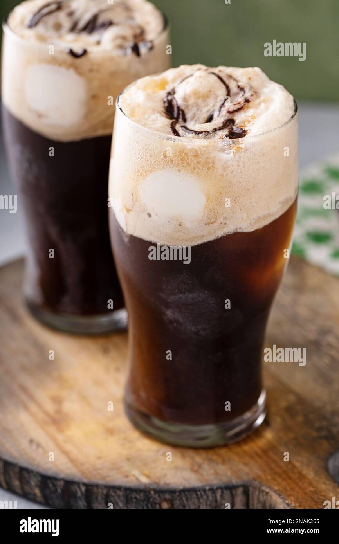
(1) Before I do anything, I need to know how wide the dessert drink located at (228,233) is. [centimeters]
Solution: 7.8cm.
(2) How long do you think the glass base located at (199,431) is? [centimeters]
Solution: 6.2cm.
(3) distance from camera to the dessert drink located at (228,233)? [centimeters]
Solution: 49.7cm.
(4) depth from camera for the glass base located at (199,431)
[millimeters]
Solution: 560mm.
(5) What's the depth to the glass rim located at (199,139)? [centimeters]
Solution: 48.4cm.
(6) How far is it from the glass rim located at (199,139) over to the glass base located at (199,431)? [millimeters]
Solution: 152mm.
